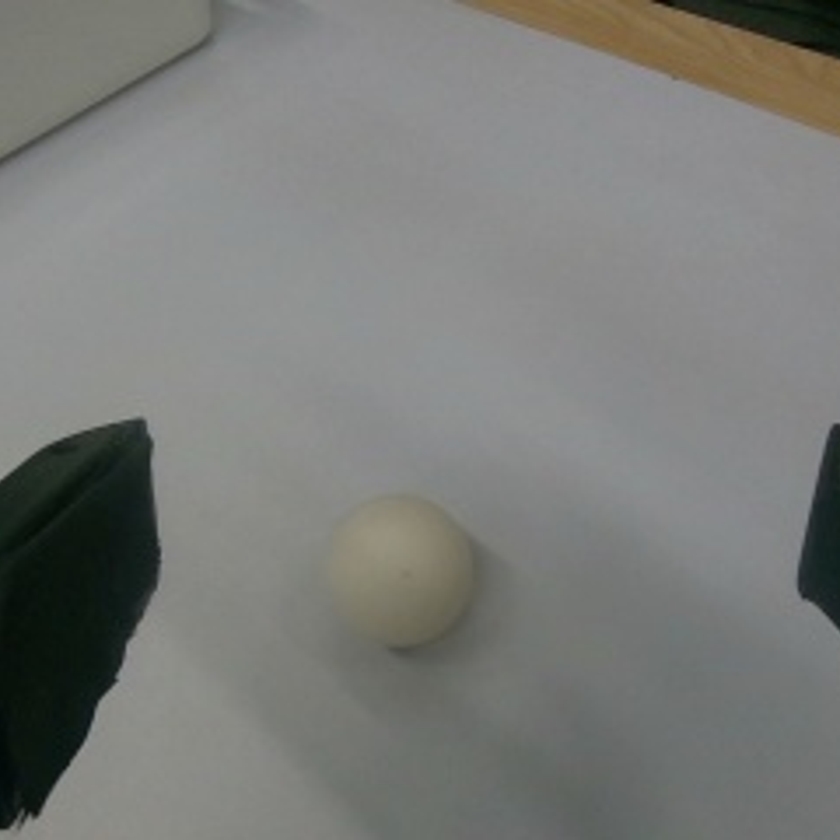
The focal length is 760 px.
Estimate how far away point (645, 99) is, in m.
0.361
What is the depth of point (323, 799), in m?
0.192
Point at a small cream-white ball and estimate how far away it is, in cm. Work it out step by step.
Position in the image: (397, 572)
Endpoints: (348, 521), (454, 627)
Apparent size = √((454 - 348)² + (627 - 521)²) = 150 px
Physical size ≈ 3.8 cm
Distance from the camera = focal length · physical size / apparent size = 760 · 3.8 / 150 = 19.3 cm
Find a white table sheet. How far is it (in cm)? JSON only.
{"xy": [642, 295], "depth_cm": 28.7}
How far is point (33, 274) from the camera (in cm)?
31.0
